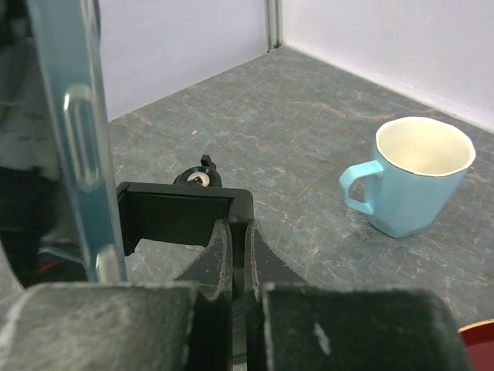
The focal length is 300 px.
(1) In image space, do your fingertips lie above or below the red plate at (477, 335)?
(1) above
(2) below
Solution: 1
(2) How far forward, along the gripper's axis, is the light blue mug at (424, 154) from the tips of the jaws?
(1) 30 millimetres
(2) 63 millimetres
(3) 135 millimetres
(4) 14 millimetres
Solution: 3
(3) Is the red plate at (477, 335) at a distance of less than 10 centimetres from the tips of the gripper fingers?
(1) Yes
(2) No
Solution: 2
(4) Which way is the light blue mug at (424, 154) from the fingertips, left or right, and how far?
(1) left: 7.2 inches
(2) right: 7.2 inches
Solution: 2
